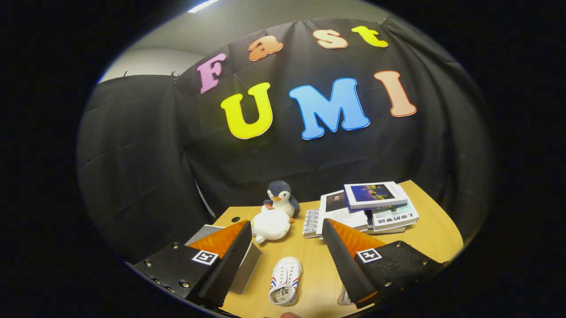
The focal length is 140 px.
| line length the plush penguin at x=281, y=197 to the white plush at x=270, y=225 (inches) | 5.7 |
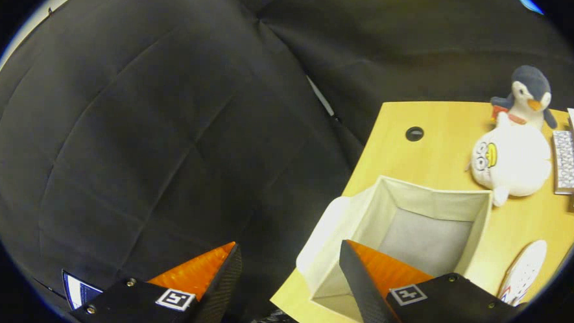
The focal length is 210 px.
| line length the storage box at x=406, y=231 to the wooden desk at x=438, y=153 (inches) | 9.9 |
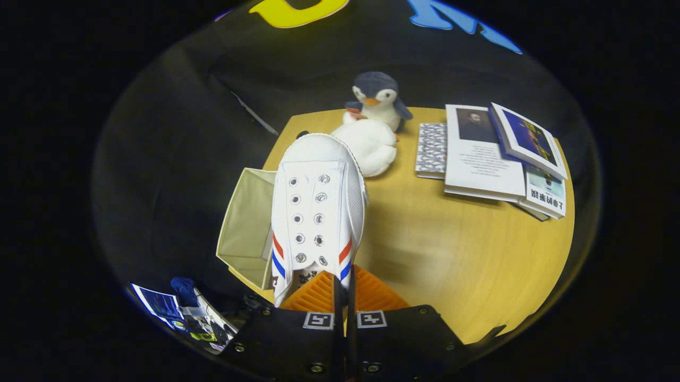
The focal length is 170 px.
| line length the wooden table at x=457, y=254 to the spot at pixel x=308, y=192 (inches) | 13.7 |
